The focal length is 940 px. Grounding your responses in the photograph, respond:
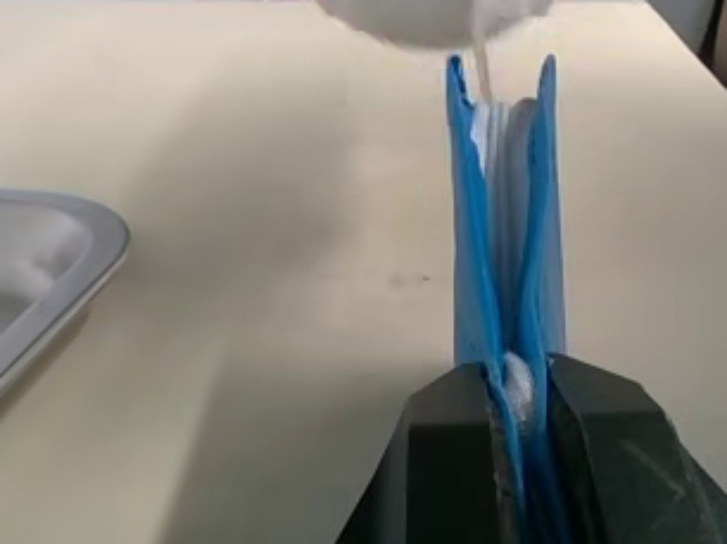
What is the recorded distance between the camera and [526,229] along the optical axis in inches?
4.31

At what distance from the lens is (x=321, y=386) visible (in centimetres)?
24.7

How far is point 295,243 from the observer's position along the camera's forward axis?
0.324 metres

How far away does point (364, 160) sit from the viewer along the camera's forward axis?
0.392 metres

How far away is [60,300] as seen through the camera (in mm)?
260

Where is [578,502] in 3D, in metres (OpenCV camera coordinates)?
(0.016, 0.017, 0.069)

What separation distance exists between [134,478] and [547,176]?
13.9 centimetres

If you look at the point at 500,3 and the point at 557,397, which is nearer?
the point at 557,397

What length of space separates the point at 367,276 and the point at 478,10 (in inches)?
3.68

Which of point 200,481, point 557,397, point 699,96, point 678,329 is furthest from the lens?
point 699,96

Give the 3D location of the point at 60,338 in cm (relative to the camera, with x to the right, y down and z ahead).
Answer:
(-8.6, 1.9, 27.3)

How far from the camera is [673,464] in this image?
7.0 centimetres

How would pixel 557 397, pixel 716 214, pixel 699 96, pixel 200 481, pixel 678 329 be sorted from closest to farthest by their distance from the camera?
pixel 557 397 → pixel 200 481 → pixel 678 329 → pixel 716 214 → pixel 699 96

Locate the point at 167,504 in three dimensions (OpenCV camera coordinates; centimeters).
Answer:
(-4.3, 5.1, 20.7)

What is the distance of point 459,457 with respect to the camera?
0.072 meters

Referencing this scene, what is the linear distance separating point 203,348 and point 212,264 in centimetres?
5.3

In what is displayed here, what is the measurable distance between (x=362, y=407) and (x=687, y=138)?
24.2 cm

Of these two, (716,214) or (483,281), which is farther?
(716,214)

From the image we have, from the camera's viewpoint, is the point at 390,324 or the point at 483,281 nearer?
the point at 483,281

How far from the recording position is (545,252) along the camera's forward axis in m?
0.107

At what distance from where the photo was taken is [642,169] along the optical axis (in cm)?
37.7

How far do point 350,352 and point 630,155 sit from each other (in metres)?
0.189

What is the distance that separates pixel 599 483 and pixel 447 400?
0.017 meters
